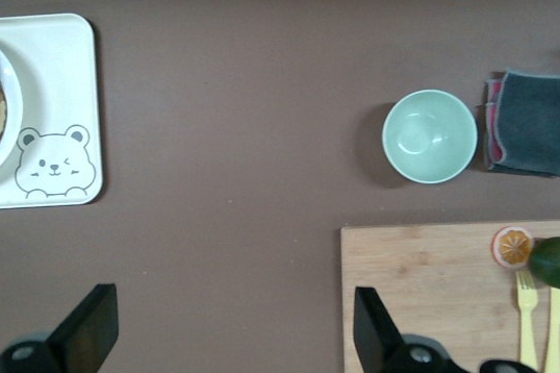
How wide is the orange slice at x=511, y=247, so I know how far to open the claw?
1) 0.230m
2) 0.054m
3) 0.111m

2) 0.054m

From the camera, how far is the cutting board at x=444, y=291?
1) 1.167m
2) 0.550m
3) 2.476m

2) 0.550m

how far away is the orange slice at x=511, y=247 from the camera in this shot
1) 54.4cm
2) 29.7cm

1) 54.4cm

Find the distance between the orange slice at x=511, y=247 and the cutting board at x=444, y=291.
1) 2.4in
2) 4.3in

2) 4.3in

